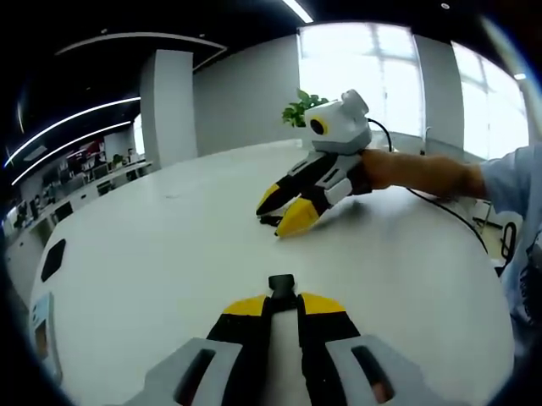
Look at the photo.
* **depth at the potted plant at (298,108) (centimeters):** 93
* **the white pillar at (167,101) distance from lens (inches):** 81
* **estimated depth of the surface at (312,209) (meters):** 0.19
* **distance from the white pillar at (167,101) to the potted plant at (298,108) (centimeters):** 253
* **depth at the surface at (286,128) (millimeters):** 2404
